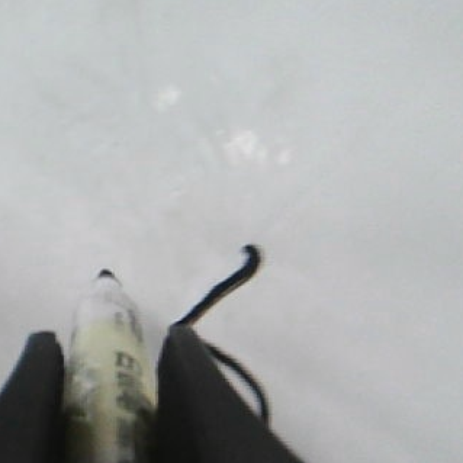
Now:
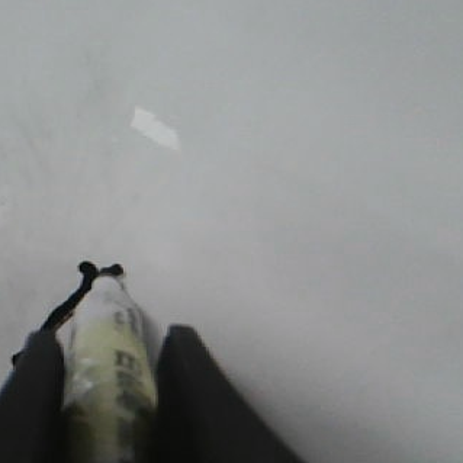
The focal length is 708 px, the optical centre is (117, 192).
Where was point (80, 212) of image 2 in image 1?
[254, 201]
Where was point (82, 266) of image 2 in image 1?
[245, 248]
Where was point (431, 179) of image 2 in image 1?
out of view
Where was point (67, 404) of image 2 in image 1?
on the gripper
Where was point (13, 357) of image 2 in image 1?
[177, 327]
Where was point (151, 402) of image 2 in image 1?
on the gripper
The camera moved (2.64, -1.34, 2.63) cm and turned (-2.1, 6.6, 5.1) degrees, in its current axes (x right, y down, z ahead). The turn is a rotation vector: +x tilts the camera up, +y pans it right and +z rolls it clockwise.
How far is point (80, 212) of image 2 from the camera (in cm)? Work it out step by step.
Same point in image 1: (254, 201)
Lens distortion: small
With the camera's turn undone = (254, 201) rotated by (2.1, -6.6, -5.1) degrees = (170, 167)
Parallax in x = 170 - 80 = 90 px
Pixels from centre = 170 - 117 = 53 px
Depth = (focal length * move right - pixels from centre * move ahead) / parallax = (708 * 2.64 - 53 * 2.63) / 90 = (1869.12 - 139.39) / 90 = 1729.73 / 90 = 19.2 cm
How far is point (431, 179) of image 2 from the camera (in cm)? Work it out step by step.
Same point in image 1: out of view, so can't triangulate
Depth ≈ 14.5 cm
